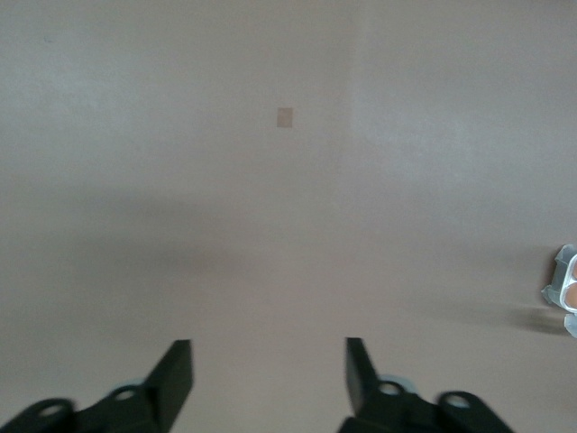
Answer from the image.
Q1. Give the 3D distance separating the box at (563, 270) and the spot at pixel (425, 188).
A1. 25.8cm

Q2. what depth is the spot at pixel (425, 188) at
A2. 55.3cm

Q3. distance camera the box at (563, 270)
A3. 55.5cm

Q4. How far into the scene is the spot at pixel (395, 232), counting from the camera?
A4. 56.3cm

Q5. What is the distance between the spot at pixel (490, 245) and the spot at pixel (15, 139), measured point to point?
A5. 77.2cm

Q6. How far apart, point to point, are the spot at pixel (453, 243) and the spot at pixel (380, 398)?
A6. 51.4cm

